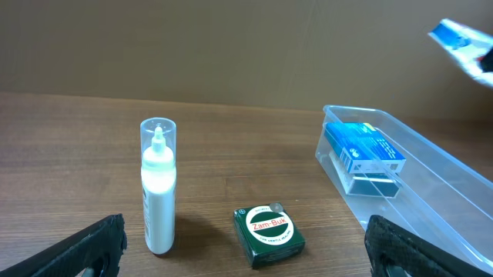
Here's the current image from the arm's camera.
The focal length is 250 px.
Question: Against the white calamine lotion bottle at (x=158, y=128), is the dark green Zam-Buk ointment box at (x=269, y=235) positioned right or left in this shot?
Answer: right

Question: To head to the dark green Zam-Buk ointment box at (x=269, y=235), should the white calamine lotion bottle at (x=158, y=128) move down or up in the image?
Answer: down

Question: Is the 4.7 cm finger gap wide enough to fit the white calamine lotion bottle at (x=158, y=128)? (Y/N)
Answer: Y

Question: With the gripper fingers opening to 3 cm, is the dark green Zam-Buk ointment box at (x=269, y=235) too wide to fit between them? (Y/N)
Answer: Y

